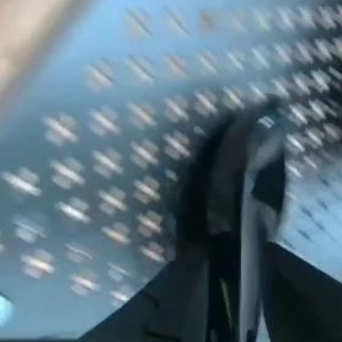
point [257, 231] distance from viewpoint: 10.5 centimeters
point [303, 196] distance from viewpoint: 16.5 centimeters
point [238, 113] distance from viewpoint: 13.1 centimeters
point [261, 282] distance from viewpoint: 9.9 centimeters
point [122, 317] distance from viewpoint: 6.5 centimeters
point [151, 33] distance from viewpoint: 10.6 centimeters
